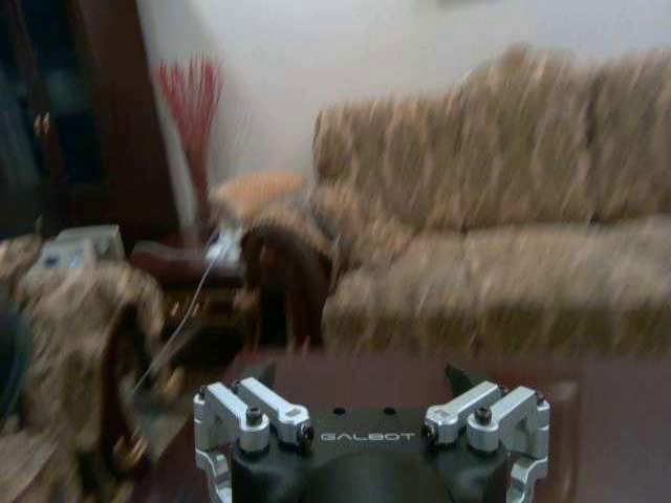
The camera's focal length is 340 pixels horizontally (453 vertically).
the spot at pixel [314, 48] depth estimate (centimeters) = 202
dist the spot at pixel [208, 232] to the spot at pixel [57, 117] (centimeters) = 107
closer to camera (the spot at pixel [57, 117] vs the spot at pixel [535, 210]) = spot at pixel [535, 210]
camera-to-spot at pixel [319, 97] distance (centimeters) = 208
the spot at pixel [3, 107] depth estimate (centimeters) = 216
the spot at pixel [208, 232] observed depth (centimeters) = 209
